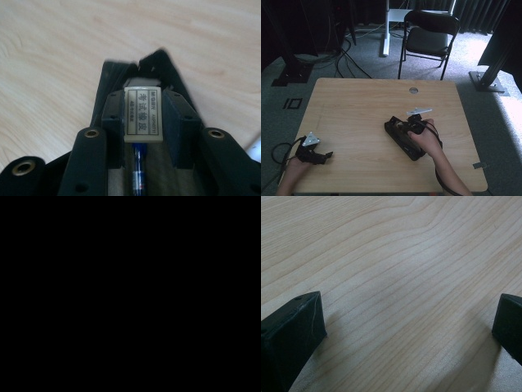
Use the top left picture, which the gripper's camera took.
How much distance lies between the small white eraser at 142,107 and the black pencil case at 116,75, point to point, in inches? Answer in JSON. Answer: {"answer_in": 2.6}
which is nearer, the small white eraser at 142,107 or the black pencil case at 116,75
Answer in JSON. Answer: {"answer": "small white eraser"}
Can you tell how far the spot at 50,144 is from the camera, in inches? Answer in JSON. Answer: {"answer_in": 8.1}
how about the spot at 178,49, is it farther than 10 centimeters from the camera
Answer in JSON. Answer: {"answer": true}
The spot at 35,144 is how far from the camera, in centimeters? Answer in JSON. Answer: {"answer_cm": 20.8}
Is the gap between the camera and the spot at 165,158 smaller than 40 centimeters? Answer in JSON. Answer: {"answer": true}
